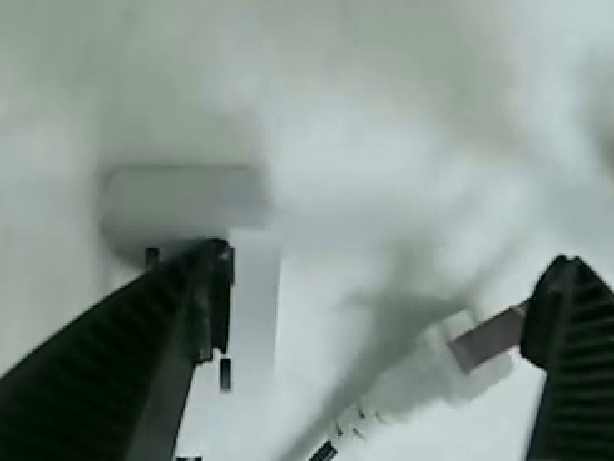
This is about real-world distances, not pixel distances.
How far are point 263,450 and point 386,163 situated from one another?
0.221 ft

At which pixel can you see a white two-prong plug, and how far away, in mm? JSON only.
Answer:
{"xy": [458, 355], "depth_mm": 139}

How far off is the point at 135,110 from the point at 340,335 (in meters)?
0.057

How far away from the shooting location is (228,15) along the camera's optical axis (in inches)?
4.48

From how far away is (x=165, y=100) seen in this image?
12.0 centimetres

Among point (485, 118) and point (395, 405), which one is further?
point (395, 405)

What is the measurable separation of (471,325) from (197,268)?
0.053m

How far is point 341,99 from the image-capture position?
0.399 ft

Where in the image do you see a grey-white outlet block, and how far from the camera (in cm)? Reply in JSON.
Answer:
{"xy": [183, 205], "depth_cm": 12.3}

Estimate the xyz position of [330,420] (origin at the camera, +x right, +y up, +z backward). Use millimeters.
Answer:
(5, -38, -154)

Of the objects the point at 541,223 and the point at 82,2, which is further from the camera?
the point at 541,223

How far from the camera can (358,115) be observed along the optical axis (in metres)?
0.123

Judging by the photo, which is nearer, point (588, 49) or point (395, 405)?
point (588, 49)

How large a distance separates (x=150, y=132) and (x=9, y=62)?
0.025 meters

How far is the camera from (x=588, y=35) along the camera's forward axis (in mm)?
119

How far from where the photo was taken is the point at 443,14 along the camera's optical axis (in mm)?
116

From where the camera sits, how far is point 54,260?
13.3 centimetres

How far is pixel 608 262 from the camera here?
0.139 m

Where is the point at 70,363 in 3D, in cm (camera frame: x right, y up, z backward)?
(-3.1, -1.8, -10.0)
